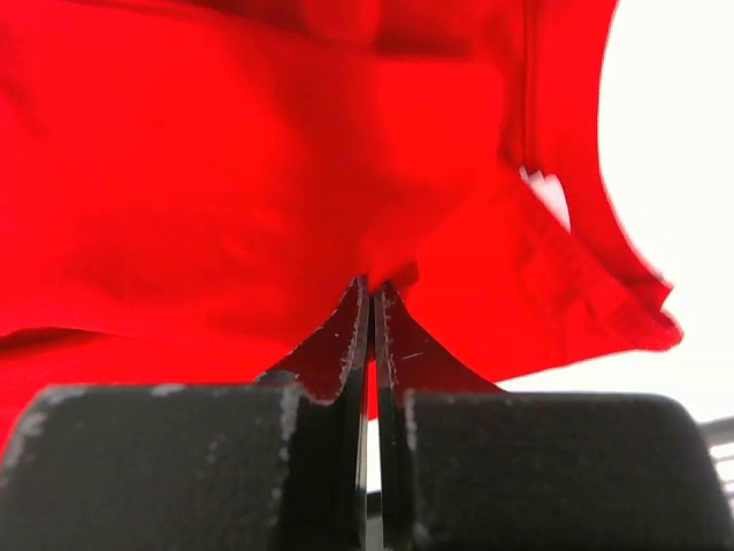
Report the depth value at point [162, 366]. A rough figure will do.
Approximately 19cm

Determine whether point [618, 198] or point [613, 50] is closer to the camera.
Point [613, 50]

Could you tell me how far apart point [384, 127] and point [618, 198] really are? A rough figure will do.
Approximately 10cm

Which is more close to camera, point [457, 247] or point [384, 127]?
Point [384, 127]

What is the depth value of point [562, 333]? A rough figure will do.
Approximately 20cm

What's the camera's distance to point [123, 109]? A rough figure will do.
Approximately 14cm

